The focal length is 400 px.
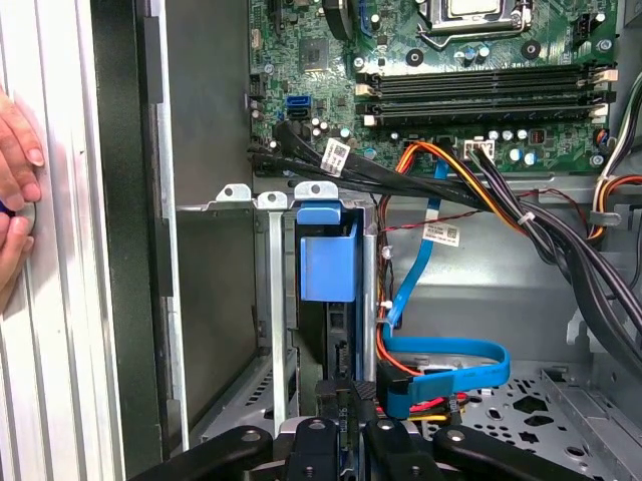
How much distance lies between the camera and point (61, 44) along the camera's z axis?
1.133 ft

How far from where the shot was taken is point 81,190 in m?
0.359

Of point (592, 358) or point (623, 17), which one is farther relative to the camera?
point (592, 358)

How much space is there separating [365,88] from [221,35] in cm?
9.8

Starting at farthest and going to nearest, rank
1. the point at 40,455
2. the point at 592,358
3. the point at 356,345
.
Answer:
the point at 40,455, the point at 592,358, the point at 356,345

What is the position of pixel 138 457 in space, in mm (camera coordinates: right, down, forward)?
(-76, 89, 166)

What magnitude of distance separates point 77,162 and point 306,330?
30.6 centimetres

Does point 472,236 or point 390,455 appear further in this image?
point 472,236

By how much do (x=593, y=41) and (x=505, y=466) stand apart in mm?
278

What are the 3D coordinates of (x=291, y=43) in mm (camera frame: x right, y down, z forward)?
(-20, -149, 290)

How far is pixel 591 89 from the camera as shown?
248 mm

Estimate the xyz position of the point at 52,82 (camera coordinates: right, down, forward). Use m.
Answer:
(-0.238, -0.147, 0.351)

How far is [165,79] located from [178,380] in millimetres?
121

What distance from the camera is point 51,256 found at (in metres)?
0.373

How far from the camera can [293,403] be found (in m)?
0.174

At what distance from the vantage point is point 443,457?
10.5cm

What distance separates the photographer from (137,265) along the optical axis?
15.6 cm

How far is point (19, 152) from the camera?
1.105 feet

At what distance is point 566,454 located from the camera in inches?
8.09

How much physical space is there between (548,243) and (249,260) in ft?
0.672

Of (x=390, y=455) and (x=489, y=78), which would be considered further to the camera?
(x=489, y=78)

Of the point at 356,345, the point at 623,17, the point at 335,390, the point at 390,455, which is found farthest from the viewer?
the point at 623,17

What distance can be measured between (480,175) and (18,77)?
1.325ft
